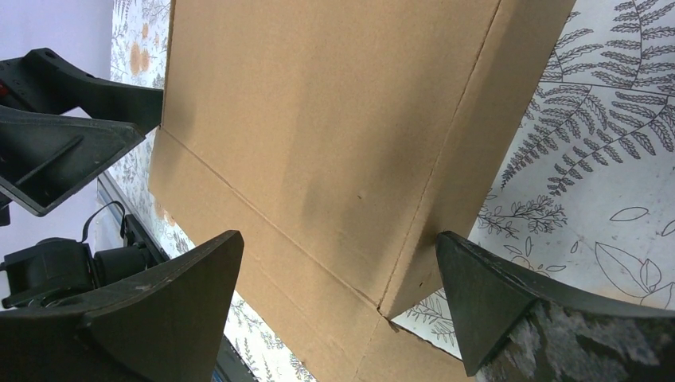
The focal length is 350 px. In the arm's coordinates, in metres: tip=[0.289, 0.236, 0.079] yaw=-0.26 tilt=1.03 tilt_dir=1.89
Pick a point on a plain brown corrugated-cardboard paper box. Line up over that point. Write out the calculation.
Plain brown corrugated-cardboard paper box: pixel (345, 103)
Where the gripper would land: (356, 233)
Offset right in the picture ≈ -0.008 m
Offset up in the picture ≈ 0.060 m
Picture right, in the arm's axes = (cos(yaw), sin(yaw)) = (cos(-0.26), sin(-0.26)) = (0.966, -0.257)
Picture up, in the arm's axes = (-sin(yaw), cos(yaw)) = (0.257, 0.966)
Move = offset right × picture right + offset up × picture up = -0.008 × (0.966, -0.257) + 0.060 × (0.257, 0.966) = (0.008, 0.060) m
Target = tip + move = (0.289, 0.236) + (0.008, 0.060) = (0.297, 0.296) m
Length of the move = √(0.008² + 0.060²) = 0.061 m
Lined up before moving (within 0.02 m)? 0.061 ≥ 0.02, so no
